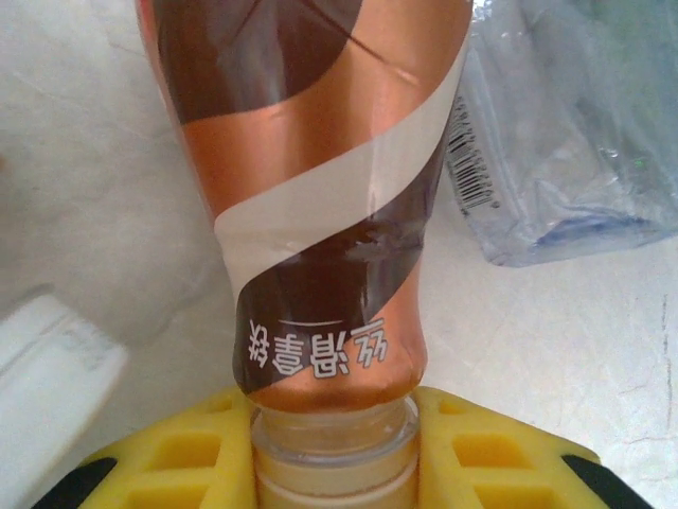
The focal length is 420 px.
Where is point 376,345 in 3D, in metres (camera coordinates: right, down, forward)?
(0.007, 0.014, 0.066)

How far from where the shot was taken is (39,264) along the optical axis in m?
0.085

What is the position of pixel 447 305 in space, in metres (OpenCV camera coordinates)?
(0.032, 0.014, 0.116)

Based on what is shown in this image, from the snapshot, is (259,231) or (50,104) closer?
(259,231)

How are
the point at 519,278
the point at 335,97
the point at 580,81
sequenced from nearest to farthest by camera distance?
the point at 335,97
the point at 580,81
the point at 519,278

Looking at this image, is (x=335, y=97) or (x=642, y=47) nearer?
(x=335, y=97)

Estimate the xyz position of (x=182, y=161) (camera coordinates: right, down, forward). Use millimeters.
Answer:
(-35, -22, 96)

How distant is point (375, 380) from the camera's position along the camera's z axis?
0.066 m

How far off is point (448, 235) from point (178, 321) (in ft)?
0.245

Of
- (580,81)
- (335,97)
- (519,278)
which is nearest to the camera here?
(335,97)

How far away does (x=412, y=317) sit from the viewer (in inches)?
2.81

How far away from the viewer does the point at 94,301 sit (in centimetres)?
8.7

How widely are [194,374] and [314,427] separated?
3.7cm

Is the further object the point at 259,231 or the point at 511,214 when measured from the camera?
the point at 511,214

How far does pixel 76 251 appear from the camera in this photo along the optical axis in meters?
0.087

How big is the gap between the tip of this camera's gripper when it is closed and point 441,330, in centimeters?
3.9

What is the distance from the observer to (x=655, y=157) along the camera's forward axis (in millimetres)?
88

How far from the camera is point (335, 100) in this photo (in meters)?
0.053

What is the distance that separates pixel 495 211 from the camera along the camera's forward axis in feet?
0.332

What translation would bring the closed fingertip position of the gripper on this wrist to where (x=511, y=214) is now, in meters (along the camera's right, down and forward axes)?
(0.041, -0.045, 0.005)

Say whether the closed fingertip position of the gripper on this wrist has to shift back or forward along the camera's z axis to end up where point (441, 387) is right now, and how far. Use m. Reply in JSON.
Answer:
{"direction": "forward", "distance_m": 0.019}

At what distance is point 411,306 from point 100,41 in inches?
3.55

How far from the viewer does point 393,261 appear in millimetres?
64

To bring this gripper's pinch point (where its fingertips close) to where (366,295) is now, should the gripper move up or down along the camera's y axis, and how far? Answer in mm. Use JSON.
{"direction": "up", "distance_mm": 29}

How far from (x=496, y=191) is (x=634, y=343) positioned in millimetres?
87

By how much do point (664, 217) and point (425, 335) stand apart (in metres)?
0.060
